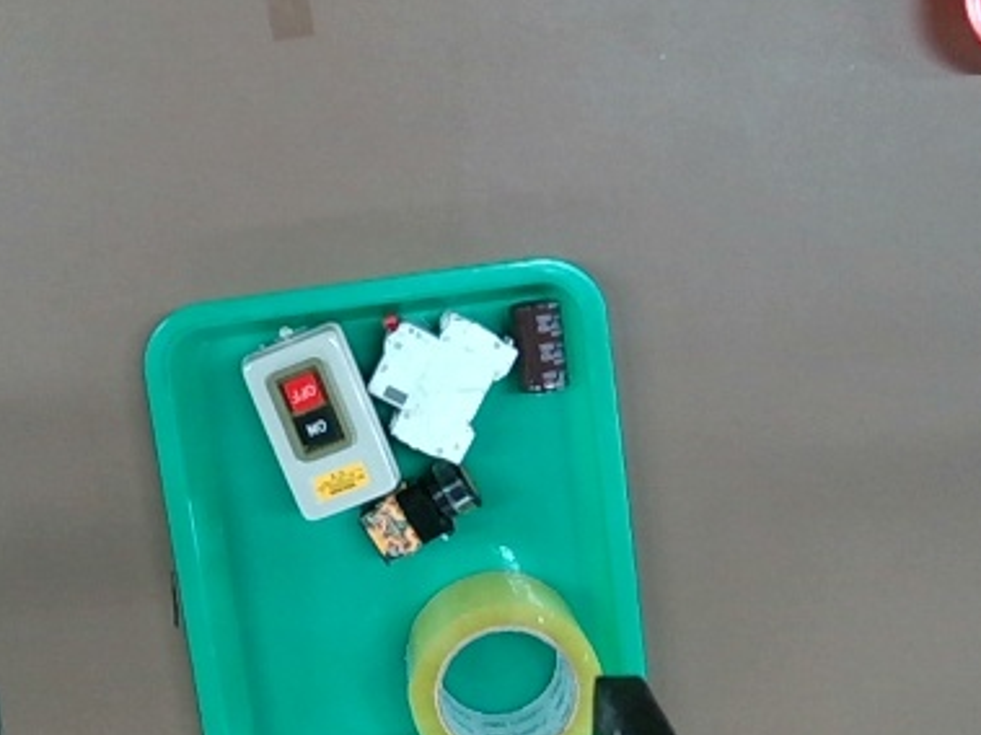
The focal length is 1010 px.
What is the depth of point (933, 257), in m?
0.588
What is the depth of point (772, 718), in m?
0.623
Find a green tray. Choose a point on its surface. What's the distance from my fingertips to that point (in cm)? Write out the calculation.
Where the fingertips would meet: pixel (302, 701), depth ≈ 16.4 cm
Green tray: pixel (296, 614), depth ≈ 61.4 cm
Forward = object depth − fingertip depth = 61.4 − 16.4 = 45.0 cm
Right of the fingertips ≈ -3.2 cm
Down from the fingertips ≈ 11.7 cm
Total distance = √(forward² + right² + down²) = √(45.0² + (-3.2)² + 11.7²) = 46.6 cm
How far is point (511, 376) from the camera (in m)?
0.595
